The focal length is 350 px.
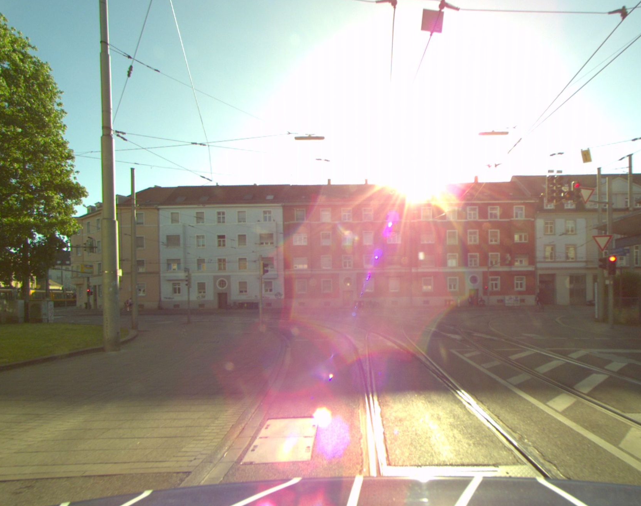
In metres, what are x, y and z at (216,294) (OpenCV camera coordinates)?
(-14.60, 6.23, 52.35)

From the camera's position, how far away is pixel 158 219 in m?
54.6

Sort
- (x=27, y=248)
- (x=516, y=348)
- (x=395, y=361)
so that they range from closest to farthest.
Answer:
(x=395, y=361)
(x=516, y=348)
(x=27, y=248)

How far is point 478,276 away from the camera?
48.2 m

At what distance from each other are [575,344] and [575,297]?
4581cm

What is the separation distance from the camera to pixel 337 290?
50.3 meters

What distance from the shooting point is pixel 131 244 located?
19011 mm

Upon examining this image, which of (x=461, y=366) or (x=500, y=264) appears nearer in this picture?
(x=461, y=366)

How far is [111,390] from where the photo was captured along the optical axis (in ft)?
22.6

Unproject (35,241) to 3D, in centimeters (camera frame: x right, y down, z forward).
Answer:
(-1480, -39, 2071)

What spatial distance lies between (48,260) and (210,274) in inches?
1262

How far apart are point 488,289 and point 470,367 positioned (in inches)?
1729

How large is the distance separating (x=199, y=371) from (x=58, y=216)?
60.5 feet

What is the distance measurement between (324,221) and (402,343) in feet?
135

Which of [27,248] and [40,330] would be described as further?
[27,248]

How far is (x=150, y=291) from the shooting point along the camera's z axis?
175 ft

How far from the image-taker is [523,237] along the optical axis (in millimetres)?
47704

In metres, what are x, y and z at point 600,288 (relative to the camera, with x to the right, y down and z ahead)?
(14.66, 1.77, 16.76)

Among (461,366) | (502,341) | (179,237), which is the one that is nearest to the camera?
(461,366)

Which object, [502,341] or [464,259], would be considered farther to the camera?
[464,259]

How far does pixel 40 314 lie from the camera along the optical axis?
2288 centimetres

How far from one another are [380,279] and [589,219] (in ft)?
102

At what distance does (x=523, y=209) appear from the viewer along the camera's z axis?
4876 centimetres
